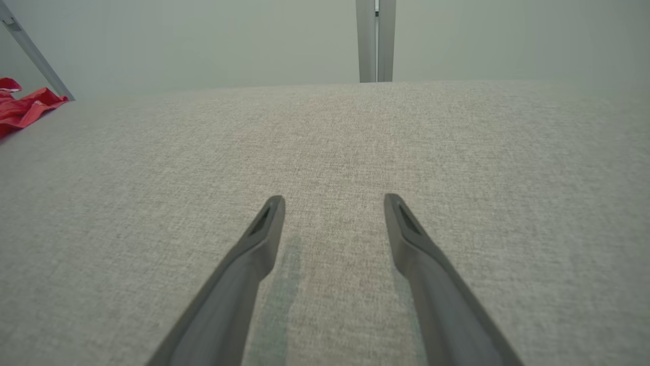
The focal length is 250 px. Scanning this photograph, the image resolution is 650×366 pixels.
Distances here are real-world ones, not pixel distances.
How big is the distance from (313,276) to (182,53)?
723mm

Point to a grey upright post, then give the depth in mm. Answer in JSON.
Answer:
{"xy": [376, 40], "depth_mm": 514}

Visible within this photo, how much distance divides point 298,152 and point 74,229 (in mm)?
145

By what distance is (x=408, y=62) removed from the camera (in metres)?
0.53

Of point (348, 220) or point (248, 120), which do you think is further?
point (248, 120)

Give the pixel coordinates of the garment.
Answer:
(26, 110)

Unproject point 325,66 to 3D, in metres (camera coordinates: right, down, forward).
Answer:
(0.003, -0.262, 0.565)

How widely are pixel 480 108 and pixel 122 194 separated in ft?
0.89

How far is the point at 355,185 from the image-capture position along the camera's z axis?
14.2 cm

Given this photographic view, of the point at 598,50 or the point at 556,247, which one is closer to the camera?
the point at 556,247

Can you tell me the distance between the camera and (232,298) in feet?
0.21

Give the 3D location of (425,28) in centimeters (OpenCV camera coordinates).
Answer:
(19.7, -29.7, 47.7)

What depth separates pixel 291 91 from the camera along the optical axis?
0.27m

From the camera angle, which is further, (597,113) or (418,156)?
(597,113)

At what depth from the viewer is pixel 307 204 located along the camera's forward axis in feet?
0.44

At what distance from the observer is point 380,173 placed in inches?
5.79

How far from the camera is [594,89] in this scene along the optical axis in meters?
0.21

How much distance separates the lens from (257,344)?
0.09 meters

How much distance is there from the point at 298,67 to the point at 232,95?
0.34 m
